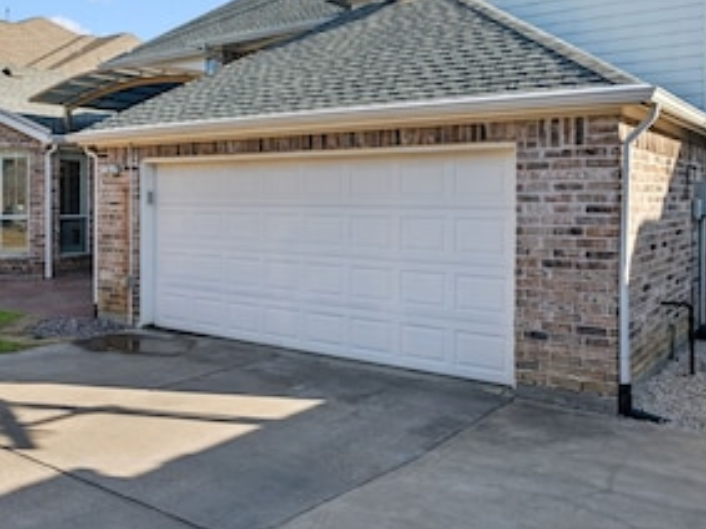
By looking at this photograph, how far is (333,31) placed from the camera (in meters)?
10.3

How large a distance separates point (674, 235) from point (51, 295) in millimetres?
9699

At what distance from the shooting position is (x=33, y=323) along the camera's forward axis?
10.2 m

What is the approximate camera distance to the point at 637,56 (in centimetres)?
1034

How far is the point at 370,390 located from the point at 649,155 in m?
3.51

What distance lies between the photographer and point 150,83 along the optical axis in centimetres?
1485

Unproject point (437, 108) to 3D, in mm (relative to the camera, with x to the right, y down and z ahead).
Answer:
(781, -1488, 7121)

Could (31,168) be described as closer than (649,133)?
No

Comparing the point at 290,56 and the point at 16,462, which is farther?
the point at 290,56

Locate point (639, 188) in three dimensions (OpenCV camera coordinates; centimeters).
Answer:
(261, -73, 722)

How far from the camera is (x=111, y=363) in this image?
26.5 ft

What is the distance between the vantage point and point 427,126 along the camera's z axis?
7446 millimetres

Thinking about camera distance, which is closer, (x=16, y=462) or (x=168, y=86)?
(x=16, y=462)

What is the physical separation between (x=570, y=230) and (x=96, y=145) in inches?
259

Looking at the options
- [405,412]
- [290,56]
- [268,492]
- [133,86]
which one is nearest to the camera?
[268,492]

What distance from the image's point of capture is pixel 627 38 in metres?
10.4

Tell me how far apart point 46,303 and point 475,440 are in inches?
332

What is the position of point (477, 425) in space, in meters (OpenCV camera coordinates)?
(0.97, 1.26, 6.34)

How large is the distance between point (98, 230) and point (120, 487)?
636cm

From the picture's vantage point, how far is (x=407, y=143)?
7601mm

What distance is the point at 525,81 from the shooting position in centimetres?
704

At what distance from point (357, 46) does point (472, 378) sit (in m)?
4.35

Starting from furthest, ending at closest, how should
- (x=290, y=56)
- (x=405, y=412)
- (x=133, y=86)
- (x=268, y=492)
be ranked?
(x=133, y=86)
(x=290, y=56)
(x=405, y=412)
(x=268, y=492)
